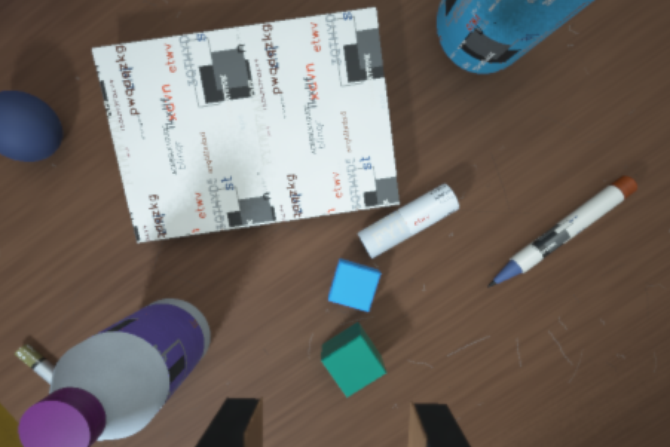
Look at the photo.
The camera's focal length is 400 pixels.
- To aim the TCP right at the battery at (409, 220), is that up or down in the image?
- Up
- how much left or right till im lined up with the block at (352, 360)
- Right 0.009 m
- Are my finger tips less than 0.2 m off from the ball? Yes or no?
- No
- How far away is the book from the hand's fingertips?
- 0.204 m
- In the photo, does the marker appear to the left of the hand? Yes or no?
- No
